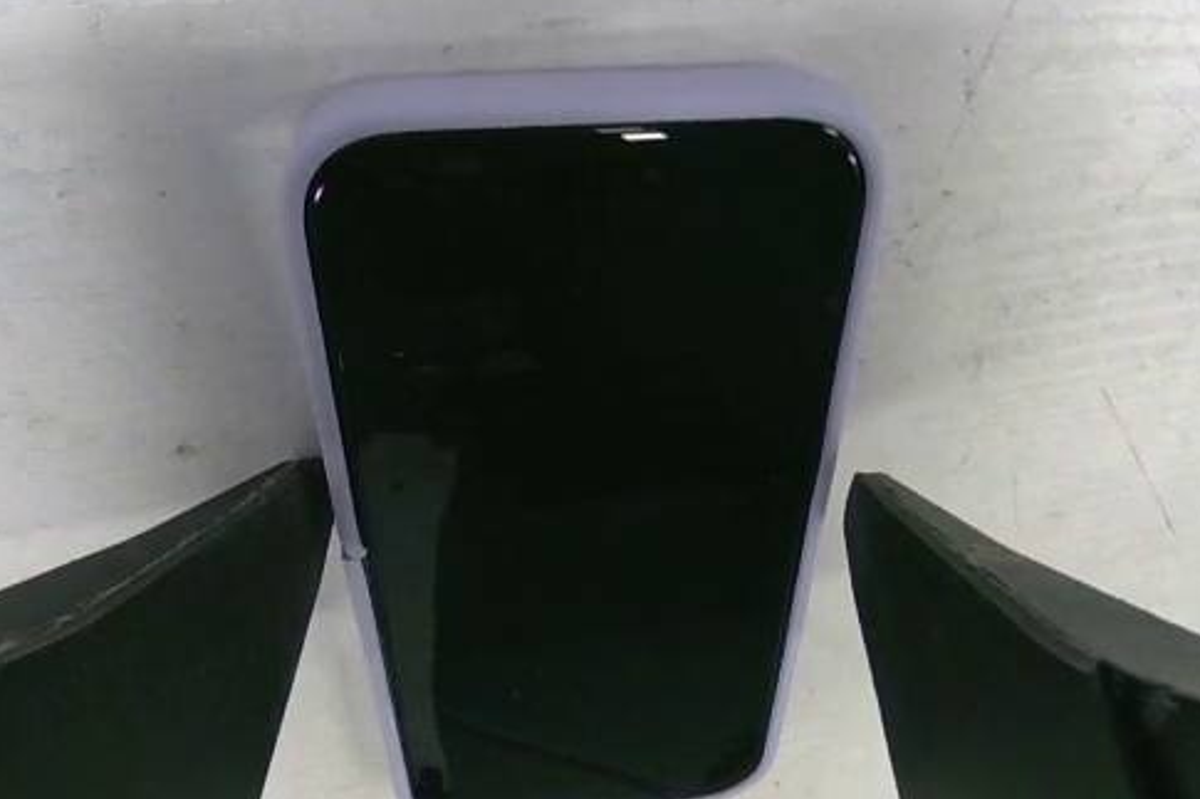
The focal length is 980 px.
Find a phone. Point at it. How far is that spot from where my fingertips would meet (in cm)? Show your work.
Where the fingertips would meet: pixel (583, 489), depth ≈ 14.9 cm
Phone: pixel (580, 280), depth ≈ 12.6 cm
Ahead = object depth - fingertip depth = 12.6 - 14.9 = -2.3 cm
Right of the fingertips ≈ 0.0 cm
Down from the fingertips ≈ -3.0 cm
Straight-line distance = √(ahead² + right² + down²) = √((-2.3)² + 0.0² + (-3.0)²) = 3.8 cm
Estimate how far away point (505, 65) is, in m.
0.120
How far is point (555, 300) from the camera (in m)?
0.127
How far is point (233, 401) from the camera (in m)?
0.142
